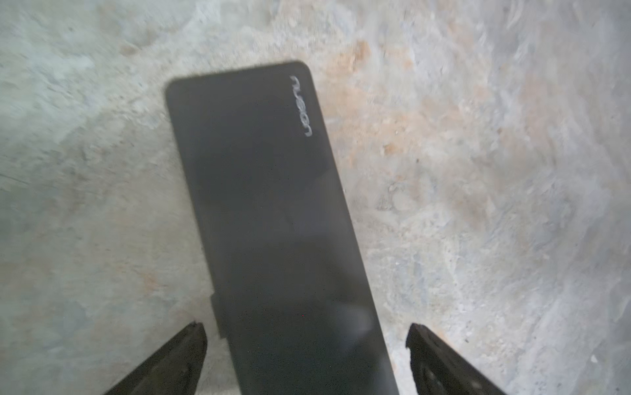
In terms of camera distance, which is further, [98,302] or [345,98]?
[345,98]

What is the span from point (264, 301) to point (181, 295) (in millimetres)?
39

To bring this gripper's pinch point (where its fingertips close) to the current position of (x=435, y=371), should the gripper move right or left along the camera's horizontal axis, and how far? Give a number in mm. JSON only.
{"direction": "right", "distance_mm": 42}

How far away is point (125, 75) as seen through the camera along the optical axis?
4.29 inches

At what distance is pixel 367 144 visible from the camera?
0.134 metres

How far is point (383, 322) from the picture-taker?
0.125 m

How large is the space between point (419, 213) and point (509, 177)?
7.8 cm

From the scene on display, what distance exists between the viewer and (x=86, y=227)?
10.0cm

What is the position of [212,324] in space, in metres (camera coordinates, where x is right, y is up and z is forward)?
(-0.046, -0.053, 0.106)

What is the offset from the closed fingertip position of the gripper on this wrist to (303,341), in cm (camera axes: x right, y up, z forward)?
(-0.2, -1.3, 1.5)

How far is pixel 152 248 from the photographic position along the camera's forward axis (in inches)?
4.11

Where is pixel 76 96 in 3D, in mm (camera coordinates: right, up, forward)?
(-109, 48, 104)

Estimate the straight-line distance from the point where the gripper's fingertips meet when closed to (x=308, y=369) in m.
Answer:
0.030

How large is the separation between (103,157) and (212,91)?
59mm

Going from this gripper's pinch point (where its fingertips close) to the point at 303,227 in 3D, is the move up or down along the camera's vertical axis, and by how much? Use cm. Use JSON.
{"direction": "up", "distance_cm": 3.9}

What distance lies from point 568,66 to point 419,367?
0.247m

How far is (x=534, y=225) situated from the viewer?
0.509 feet

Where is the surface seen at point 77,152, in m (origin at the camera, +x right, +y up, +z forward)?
(-0.107, 0.023, 0.102)

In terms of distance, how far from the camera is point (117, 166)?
105 mm

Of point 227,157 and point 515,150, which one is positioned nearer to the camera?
point 227,157

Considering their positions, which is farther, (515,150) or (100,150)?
(515,150)

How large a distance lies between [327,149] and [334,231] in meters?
0.044

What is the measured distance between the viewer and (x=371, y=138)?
13.4cm

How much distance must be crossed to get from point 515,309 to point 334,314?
0.418 ft

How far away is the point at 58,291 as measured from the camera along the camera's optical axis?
96 mm
